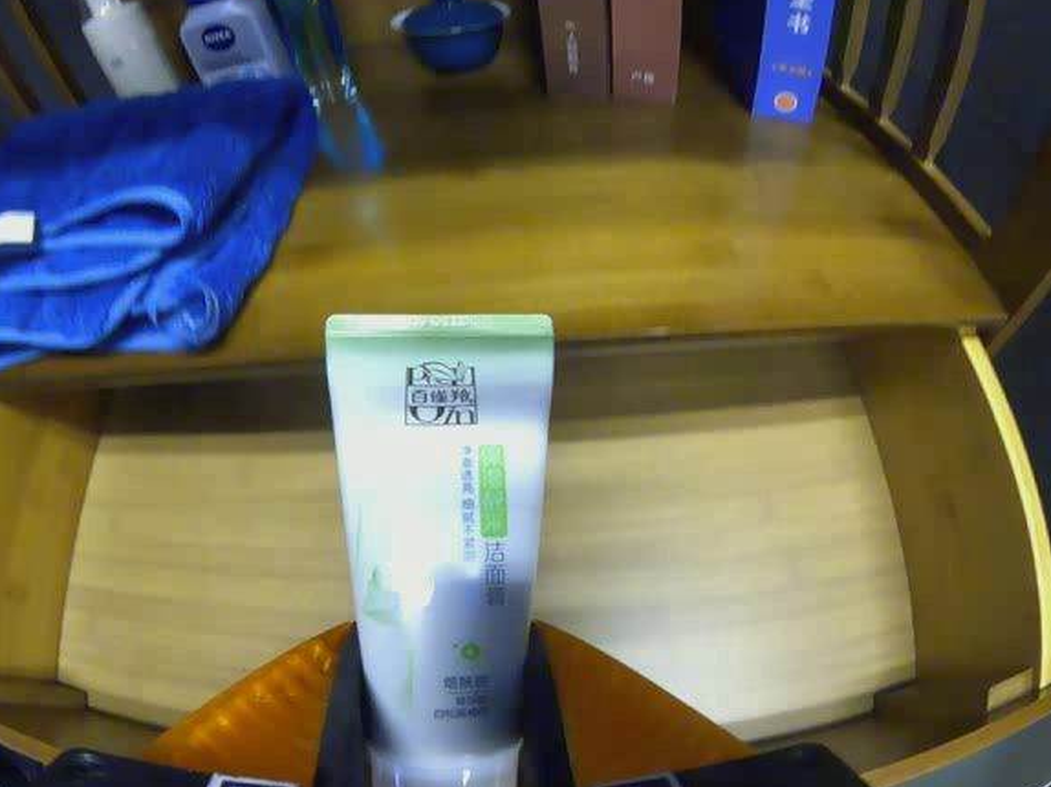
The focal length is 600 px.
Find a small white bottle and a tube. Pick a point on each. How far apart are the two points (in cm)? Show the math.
Small white bottle: at (121, 35), depth ≈ 28.2 cm
Tube: at (440, 377), depth ≈ 11.1 cm
Gap in the image plane ≈ 34.4 cm
Depth gap = 28.2 - 11.1 = 17.1 cm
Straight-line distance = sqrt(gap in the image plane^2 + depth gap^2) = sqrt(34.4^2 + 17.1^2) = 38.4 cm
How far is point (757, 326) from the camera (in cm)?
20.6
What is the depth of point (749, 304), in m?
0.212
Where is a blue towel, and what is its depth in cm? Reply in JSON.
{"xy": [147, 310], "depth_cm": 22.9}
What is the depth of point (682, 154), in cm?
26.8
